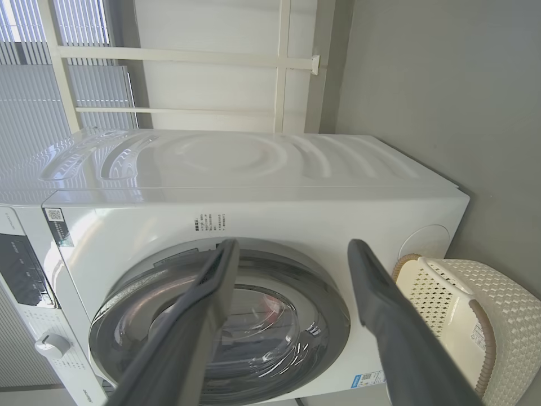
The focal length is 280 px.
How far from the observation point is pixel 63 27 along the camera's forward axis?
35.66 inches

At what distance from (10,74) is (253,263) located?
115.0cm

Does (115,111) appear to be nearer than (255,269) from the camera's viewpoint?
No

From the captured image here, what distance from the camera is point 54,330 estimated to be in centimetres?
48.7

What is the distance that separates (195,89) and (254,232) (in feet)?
2.797

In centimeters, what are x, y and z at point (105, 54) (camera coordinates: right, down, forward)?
(-55.9, -50.2, 93.9)

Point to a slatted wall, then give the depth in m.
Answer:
[9,113], 0.996 m

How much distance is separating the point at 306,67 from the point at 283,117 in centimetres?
21.4

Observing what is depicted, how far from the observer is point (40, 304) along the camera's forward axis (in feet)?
1.493

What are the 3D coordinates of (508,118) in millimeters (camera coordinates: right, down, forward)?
(372, -132, 403)

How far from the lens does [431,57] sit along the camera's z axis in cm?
56.6

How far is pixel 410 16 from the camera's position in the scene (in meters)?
0.626

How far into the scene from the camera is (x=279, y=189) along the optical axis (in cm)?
44.0

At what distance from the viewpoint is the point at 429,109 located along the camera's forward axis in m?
0.581

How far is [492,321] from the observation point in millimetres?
312

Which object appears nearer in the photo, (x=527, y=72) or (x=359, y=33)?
(x=527, y=72)

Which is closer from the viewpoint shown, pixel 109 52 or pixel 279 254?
pixel 279 254

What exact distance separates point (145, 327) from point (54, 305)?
0.490ft
